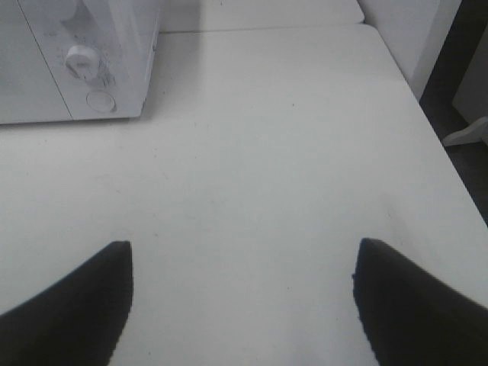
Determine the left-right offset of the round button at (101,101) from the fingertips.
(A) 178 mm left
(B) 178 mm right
(A)
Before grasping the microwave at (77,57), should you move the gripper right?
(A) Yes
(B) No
(B)
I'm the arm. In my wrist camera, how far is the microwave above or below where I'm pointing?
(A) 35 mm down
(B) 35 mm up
(B)
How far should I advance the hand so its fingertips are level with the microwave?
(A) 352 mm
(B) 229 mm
(A)
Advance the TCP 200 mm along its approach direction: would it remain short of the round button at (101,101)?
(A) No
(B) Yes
(B)
